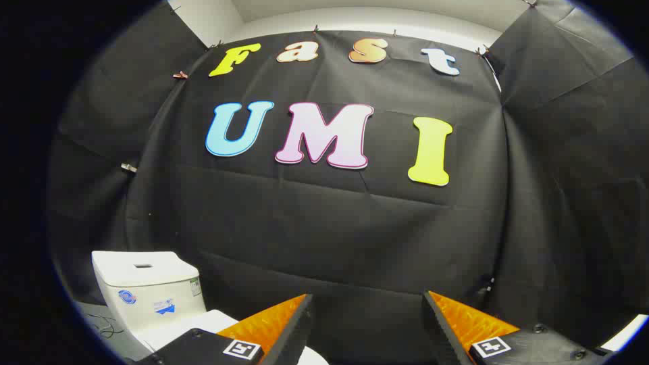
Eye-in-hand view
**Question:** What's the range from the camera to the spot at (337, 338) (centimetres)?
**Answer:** It's roughly 62.1 centimetres from the lens.

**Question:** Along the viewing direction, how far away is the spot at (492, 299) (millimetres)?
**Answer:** It's about 504 millimetres away.

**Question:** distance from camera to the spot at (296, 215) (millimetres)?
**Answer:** It's 784 millimetres away.

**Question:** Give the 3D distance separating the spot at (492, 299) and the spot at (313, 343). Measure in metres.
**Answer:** I get 0.703 metres.

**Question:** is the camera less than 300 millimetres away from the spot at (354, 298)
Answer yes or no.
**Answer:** no

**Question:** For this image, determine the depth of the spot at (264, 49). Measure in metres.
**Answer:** Approximately 1.121 metres.

